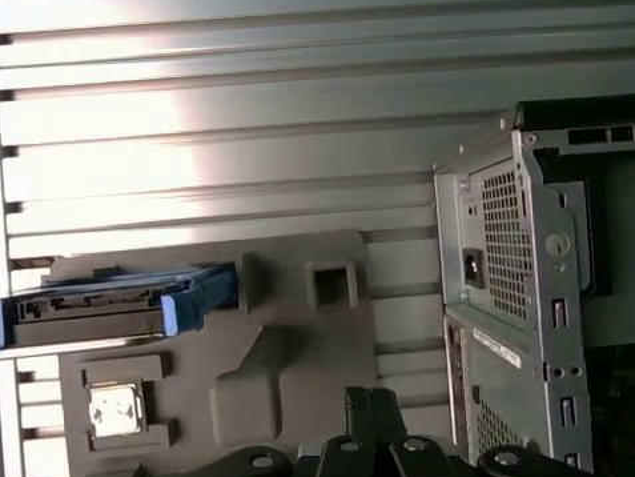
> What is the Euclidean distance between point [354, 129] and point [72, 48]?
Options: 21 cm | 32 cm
21 cm
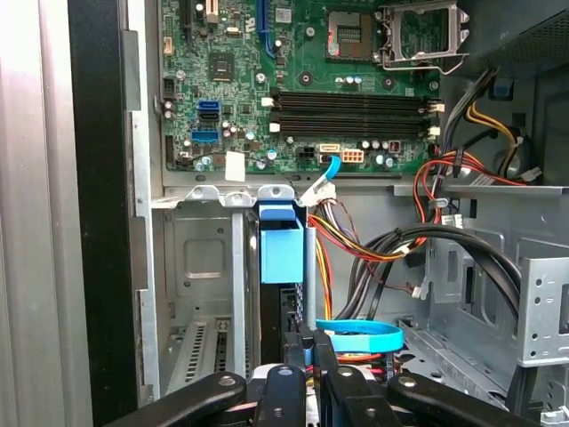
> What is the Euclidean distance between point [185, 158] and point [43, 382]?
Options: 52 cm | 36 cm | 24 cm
24 cm
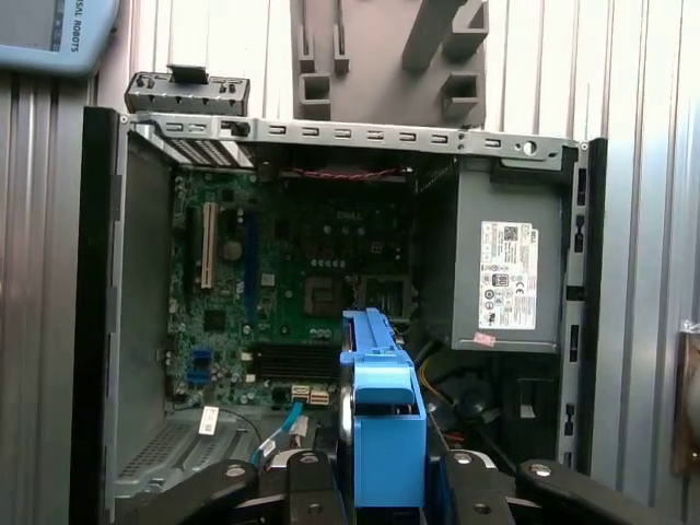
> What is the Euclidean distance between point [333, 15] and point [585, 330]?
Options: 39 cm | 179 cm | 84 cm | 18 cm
39 cm
